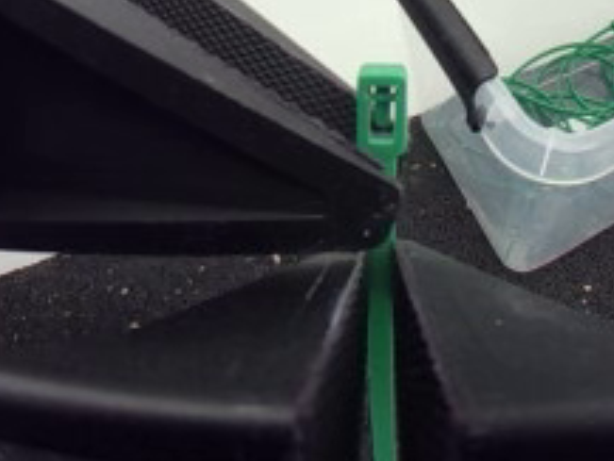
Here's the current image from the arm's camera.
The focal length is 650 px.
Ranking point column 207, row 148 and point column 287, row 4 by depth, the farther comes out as point column 287, row 4.
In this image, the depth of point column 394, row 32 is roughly 48 cm.
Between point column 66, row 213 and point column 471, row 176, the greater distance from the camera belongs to point column 471, row 176.
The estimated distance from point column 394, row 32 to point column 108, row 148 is 43 cm.
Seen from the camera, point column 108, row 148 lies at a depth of 9 cm.
